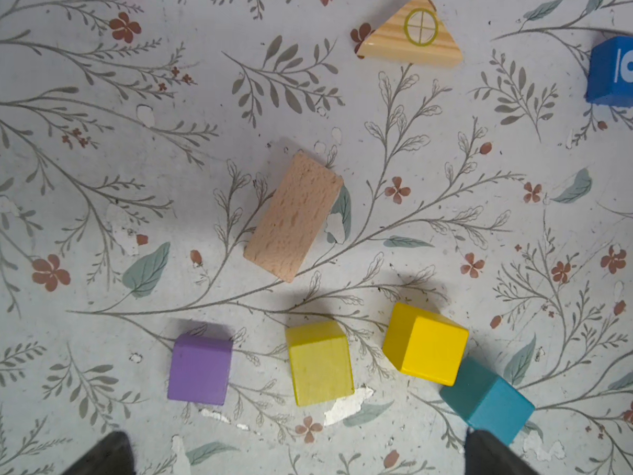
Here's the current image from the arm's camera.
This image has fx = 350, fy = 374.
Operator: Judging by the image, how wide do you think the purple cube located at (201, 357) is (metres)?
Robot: 0.030 meters
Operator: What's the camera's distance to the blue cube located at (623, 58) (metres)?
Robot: 0.197 meters
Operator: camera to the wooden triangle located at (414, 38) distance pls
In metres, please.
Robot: 0.185 meters
